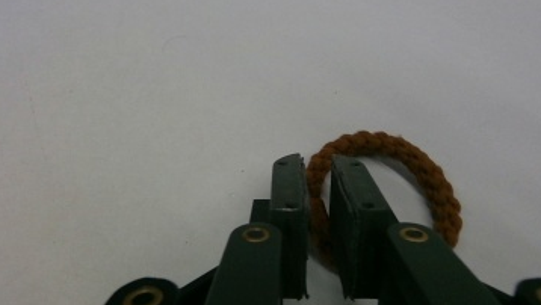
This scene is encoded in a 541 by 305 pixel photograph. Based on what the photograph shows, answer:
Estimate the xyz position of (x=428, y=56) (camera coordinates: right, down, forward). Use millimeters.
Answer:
(71, -43, 144)

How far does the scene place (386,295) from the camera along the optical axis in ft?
0.220

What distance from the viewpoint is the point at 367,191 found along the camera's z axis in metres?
0.075

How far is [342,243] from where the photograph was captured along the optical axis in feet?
0.251

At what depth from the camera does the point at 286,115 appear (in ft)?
0.429

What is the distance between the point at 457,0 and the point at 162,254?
178 mm

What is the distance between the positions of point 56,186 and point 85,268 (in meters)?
0.034

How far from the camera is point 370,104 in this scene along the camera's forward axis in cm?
13.1

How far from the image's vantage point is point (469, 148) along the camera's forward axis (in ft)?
0.390

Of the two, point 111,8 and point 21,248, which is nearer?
point 21,248

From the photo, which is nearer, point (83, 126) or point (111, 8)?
point (83, 126)

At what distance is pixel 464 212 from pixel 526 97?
2.50 inches

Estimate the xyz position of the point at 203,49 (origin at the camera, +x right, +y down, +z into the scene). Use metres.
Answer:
(-0.030, -0.047, 0.152)

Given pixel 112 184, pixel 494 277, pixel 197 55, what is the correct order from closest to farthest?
pixel 494 277 < pixel 112 184 < pixel 197 55

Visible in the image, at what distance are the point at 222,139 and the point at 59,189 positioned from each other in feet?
0.196

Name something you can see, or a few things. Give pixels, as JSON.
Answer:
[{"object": "brown braided ring", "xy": [422, 180]}]

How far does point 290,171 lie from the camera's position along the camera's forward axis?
0.279 feet

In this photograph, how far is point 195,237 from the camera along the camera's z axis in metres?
0.108
